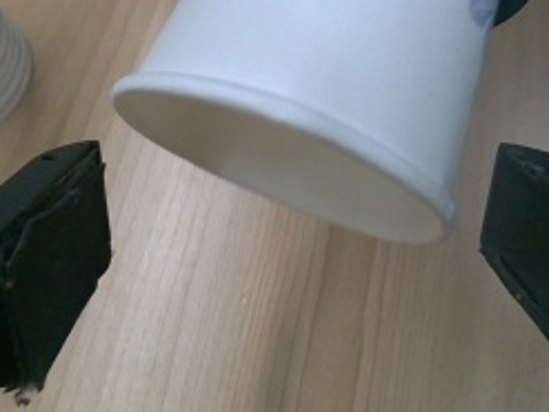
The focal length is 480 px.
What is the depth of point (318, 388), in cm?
16.8
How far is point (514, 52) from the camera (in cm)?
21.3
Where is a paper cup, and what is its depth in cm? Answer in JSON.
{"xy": [301, 85], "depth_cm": 7.9}
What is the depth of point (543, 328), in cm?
8.5
